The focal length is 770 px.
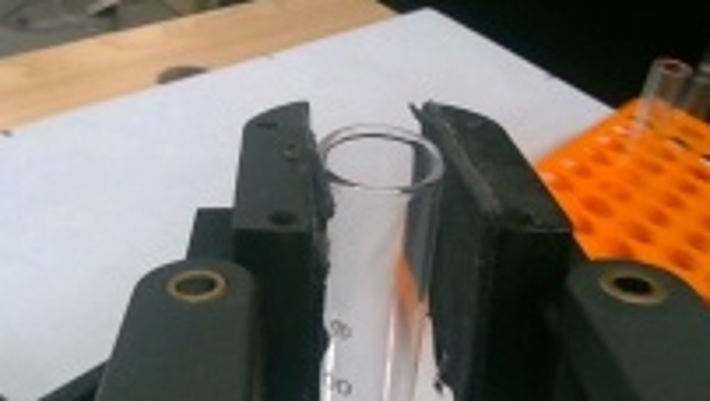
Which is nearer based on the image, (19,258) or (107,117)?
(19,258)

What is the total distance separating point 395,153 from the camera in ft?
0.330

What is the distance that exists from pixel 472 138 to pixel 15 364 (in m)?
0.252

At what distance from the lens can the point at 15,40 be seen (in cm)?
175.1

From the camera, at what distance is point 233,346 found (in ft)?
0.215

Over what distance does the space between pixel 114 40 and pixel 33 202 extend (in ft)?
0.715

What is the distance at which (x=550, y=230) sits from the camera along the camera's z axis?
3.17 inches

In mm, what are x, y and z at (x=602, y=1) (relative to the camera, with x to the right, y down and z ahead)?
(374, -304, 1181)

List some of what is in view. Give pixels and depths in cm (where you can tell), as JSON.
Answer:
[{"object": "orange rack", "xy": [683, 198], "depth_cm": 41.6}, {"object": "clear tube", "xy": [370, 318]}]

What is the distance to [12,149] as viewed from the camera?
39.1 cm

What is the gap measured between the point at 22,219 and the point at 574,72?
1.055m

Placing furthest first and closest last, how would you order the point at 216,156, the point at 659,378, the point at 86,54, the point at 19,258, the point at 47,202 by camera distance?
the point at 86,54
the point at 216,156
the point at 47,202
the point at 19,258
the point at 659,378

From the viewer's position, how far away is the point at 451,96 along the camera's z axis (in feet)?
1.799

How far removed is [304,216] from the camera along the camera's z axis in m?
0.083

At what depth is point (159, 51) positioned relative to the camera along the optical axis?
1.804ft

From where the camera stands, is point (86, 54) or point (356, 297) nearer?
point (356, 297)

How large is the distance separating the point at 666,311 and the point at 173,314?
4.5cm

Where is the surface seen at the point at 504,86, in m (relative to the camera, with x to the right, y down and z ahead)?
(0.111, -0.086, 0.580)
